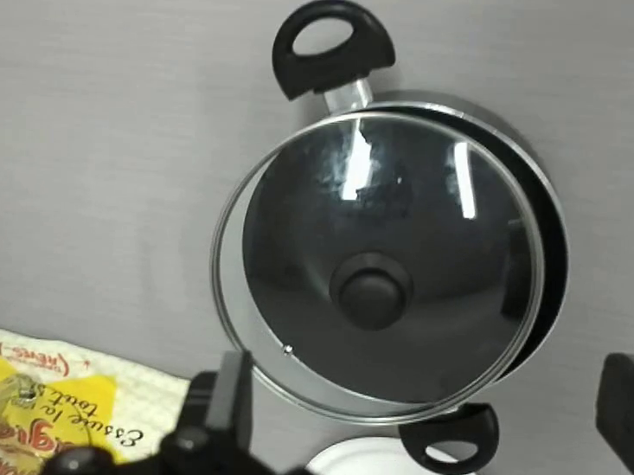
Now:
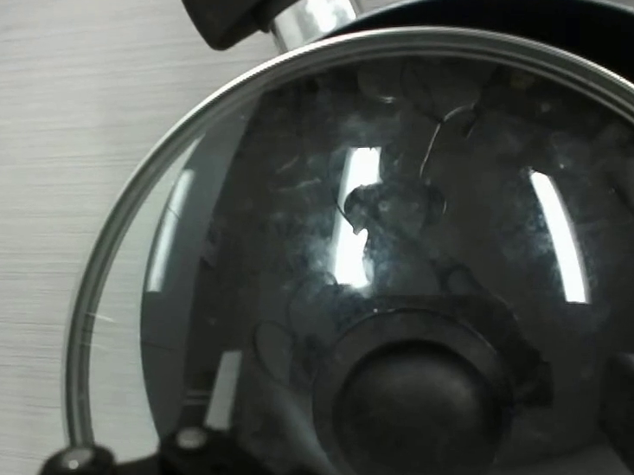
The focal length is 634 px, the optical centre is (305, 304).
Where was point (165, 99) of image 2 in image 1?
[248, 70]
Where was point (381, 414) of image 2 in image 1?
[366, 297]
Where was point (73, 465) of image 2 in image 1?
on the gripper
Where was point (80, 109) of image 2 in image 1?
[189, 67]
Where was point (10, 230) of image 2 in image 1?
[137, 138]
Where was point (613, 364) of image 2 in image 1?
on the gripper
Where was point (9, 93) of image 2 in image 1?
[139, 48]
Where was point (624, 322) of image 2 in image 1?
[475, 262]
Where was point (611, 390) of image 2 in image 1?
on the gripper
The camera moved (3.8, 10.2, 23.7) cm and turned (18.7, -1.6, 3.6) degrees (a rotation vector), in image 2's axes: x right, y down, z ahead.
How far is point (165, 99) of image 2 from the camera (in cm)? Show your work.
Match in image 1: (248, 70)
Lens distortion: small
Corrected for the turn = (248, 70) rotated by (-18.7, 1.6, -3.6) degrees = (261, 290)
Shift in y = 290 − 99 = 191 px
Pixels from centre = 290 − 304 = -14 px
Depth = (focal length × move down − pixels from centre × move ahead) ÷ shift = (634 × 10.2 − (-14) × 23.7) ÷ 191 = (6466.8 − (-331.8)) ÷ 191 = 6798.6 ÷ 191 = 35.6 cm
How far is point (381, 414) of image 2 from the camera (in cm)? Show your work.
Match in image 1: (366, 297)
Lens distortion: small
Corrected for the turn = (366, 297) rotated by (-18.7, 1.6, -3.6) degrees = (394, 506)
Shift in y = 506 − 414 = 92 px
Pixels from centre = 506 − 304 = 202 px
Depth = (focal length × move down − pixels from centre × move ahead) ÷ shift = (634 × 10.2 − 202 × 23.7) ÷ 92 = (6466.8 − 4787.4) ÷ 92 = 1679.4 ÷ 92 = 18.3 cm
